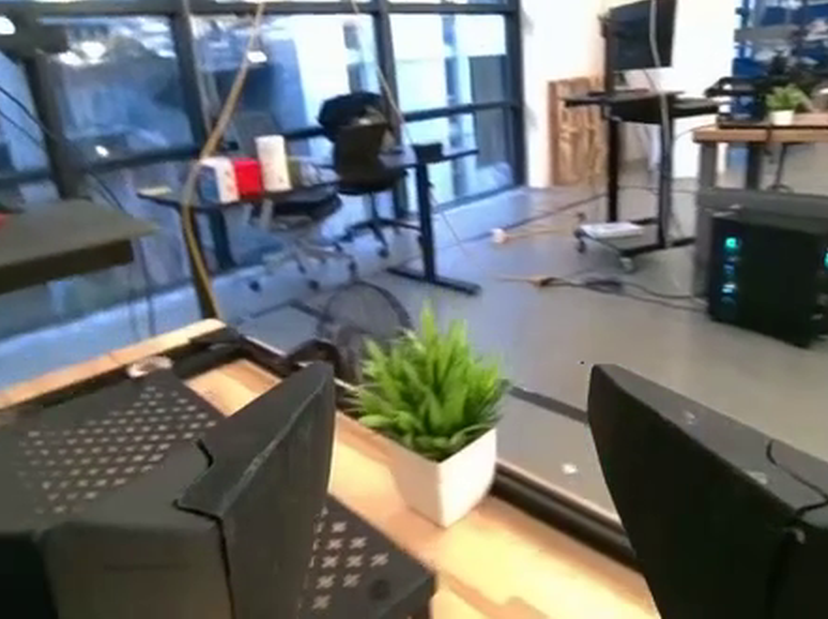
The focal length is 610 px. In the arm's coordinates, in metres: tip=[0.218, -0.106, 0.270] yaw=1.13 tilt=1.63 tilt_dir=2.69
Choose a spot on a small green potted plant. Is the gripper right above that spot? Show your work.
Small green potted plant: at (432, 394)
Going straight down, the gripper lands: below the image
Gap right in the image ~ -0.018 m
Gap up in the image ~ 0.307 m
Image right, in the arm's axes = (cos(yaw), sin(yaw)) = (cos(1.13), sin(1.13)) = (0.427, 0.904)
Image up, in the arm's axes = (-sin(yaw), cos(yaw)) = (-0.904, 0.427)
Move = gap right * image right + gap up * image up = -0.018 * (0.427, 0.904) + 0.307 * (-0.904, 0.427) = (-0.285, 0.115) m
New position = tip + move = (0.218, -0.106) + (-0.285, 0.115) = (-0.067, 0.009) m
Distance to move = sqrt((-0.285)**2 + 0.115**2) = 0.307 m
Lined up (within 0.02 m)? 0.307 >= 0.02, so no
